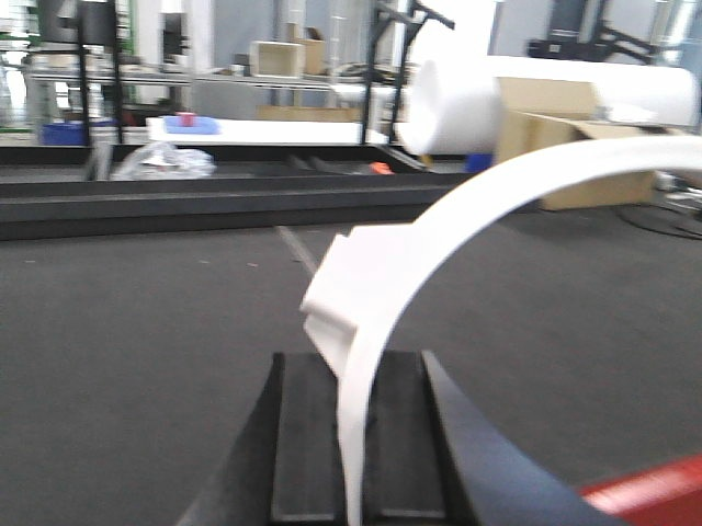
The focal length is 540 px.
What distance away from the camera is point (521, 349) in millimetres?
829

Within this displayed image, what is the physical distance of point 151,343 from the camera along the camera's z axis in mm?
767

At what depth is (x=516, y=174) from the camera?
0.131 m

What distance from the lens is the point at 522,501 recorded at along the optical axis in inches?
2.79

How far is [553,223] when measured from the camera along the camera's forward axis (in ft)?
4.567

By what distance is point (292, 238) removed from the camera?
46.45 inches

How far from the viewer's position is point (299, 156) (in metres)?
2.076

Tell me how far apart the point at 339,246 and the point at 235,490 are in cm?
6.3

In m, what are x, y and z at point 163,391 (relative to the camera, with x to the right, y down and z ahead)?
(-0.231, 0.182, 0.675)

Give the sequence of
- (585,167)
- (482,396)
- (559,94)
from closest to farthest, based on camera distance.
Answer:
1. (585,167)
2. (482,396)
3. (559,94)

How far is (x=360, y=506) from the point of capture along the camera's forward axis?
82 millimetres

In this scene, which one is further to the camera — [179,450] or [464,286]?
[464,286]

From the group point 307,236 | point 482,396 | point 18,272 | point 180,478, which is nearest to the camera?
point 180,478

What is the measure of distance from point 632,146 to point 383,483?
0.100m

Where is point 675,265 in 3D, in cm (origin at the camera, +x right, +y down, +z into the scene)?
(70.1, 4.5, 118.2)

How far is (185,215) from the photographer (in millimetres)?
1178

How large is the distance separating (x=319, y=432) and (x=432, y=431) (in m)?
0.019

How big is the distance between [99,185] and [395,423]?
3.831ft

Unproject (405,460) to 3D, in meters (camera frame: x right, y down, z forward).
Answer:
(0.009, 0.034, 0.086)

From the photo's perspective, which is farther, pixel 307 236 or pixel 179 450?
pixel 307 236

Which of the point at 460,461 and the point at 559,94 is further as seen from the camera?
the point at 559,94

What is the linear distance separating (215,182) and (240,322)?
0.666 meters

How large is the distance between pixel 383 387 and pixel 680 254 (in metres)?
1.367
